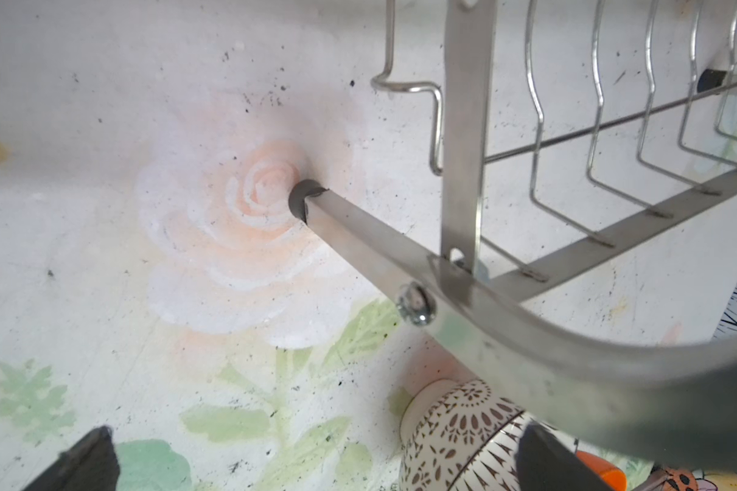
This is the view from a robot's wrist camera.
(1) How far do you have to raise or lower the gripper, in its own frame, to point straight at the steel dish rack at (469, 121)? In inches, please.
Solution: 3 up
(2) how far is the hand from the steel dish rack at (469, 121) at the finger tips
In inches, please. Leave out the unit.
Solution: 3
